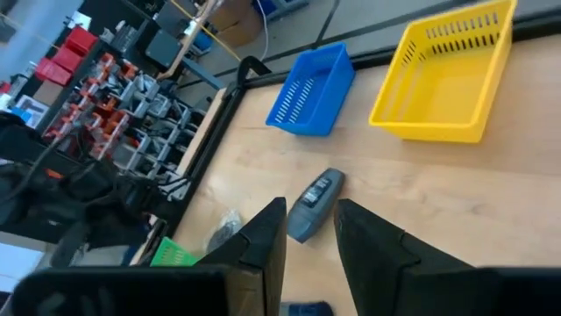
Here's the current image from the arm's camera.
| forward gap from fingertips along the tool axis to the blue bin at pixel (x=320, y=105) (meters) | 0.33 |
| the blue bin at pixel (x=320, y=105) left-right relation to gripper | right |
